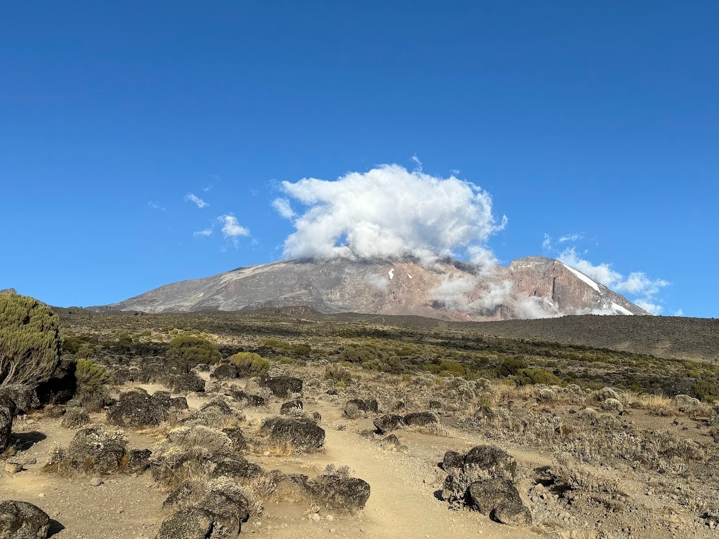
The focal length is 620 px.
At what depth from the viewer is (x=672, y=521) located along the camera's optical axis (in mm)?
11009

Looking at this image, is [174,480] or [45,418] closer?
[174,480]

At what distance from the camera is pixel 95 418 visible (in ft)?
62.8

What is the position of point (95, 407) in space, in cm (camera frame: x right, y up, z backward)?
(-831, -435, -2068)

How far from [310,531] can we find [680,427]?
16.9 meters

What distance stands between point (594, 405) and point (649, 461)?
11.4 m

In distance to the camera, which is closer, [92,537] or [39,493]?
[92,537]

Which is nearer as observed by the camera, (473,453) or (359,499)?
(359,499)

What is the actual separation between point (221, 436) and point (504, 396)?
18092 millimetres

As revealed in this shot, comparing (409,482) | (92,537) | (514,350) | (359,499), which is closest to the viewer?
(92,537)

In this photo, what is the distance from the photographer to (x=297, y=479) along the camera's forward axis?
39.3ft

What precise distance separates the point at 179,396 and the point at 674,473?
1770cm

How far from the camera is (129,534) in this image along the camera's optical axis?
31.9 feet

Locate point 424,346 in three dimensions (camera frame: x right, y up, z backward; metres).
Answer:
(7.24, -8.42, -67.99)

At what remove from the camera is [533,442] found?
18.9 m

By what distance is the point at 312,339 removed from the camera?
70914 millimetres

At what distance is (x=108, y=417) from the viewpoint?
17893 mm

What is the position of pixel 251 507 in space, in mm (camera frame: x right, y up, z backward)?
(-1744, -3908, -10629)

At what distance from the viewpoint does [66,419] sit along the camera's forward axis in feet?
58.6

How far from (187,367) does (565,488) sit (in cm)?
2376

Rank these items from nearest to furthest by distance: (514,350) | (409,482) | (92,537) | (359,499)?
(92,537) < (359,499) < (409,482) < (514,350)

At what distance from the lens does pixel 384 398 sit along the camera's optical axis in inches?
1102

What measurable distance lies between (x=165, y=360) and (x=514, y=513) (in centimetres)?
2757
